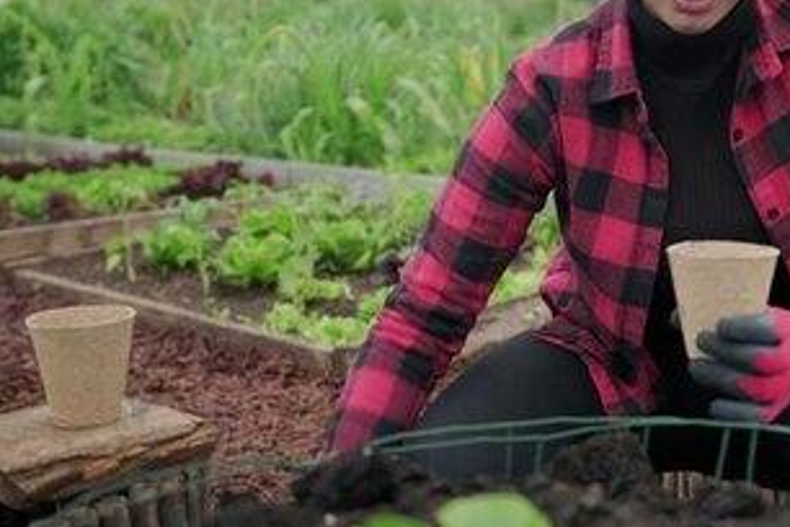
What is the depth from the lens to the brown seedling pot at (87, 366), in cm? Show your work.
Edges: (80, 304), (80, 428)
Physical span across the view ~ 19.2 cm
Apparent span = 428 - 304 = 124 px
Focal length ~ 1310 px
Distance from the camera = focal length * physical span / apparent span = 1310 * 19.2 / 124 = 202.8 cm
